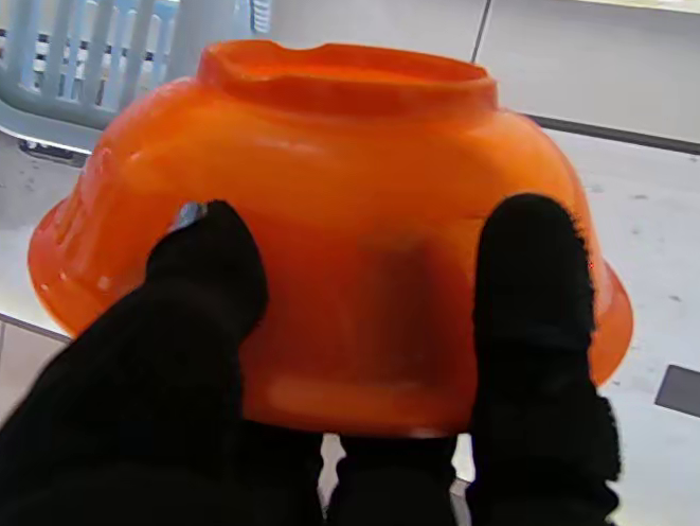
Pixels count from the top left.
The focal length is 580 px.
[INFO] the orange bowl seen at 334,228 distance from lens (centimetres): 12.4
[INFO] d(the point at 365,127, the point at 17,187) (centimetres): 63.2
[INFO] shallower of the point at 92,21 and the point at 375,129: point at 375,129
